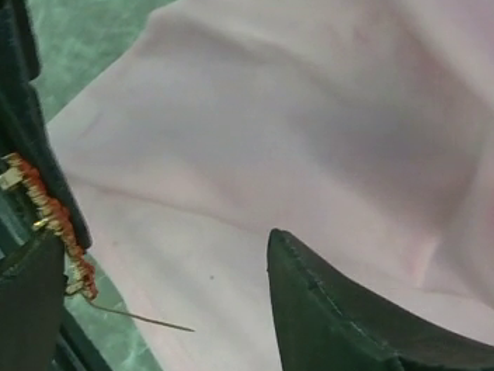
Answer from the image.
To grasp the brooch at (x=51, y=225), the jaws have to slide left.
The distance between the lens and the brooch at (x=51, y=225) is fifteen centimetres.
